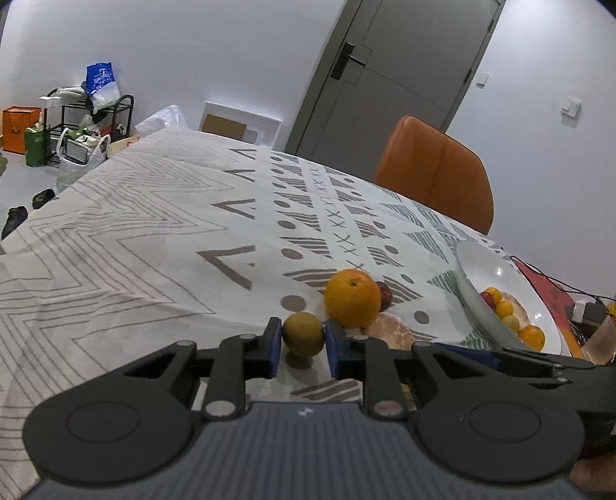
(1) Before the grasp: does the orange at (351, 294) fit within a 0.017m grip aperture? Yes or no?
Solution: no
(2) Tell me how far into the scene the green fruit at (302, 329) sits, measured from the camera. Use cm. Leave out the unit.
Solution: 13.7
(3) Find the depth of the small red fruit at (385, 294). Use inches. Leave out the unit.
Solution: 8.8
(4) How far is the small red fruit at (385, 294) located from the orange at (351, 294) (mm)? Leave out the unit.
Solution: 47
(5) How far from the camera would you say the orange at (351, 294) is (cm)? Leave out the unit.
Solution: 19.1
